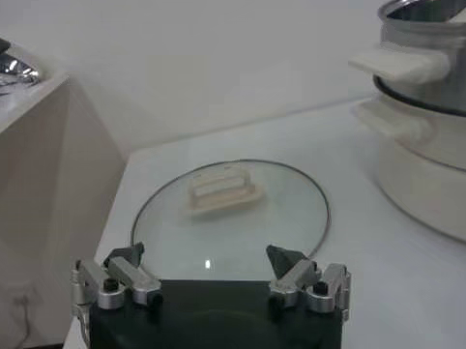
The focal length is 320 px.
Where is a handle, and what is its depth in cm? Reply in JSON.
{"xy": [402, 64], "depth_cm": 27.4}
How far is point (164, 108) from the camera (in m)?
0.69
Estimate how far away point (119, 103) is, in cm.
68.8
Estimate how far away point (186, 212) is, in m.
0.49
